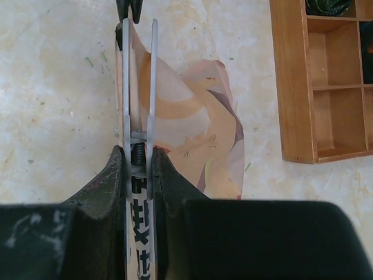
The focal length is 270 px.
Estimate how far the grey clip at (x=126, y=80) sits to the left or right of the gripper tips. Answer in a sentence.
Measured sideways from the fingers, the position of the grey clip at (x=126, y=80) is 1.0 cm to the left.
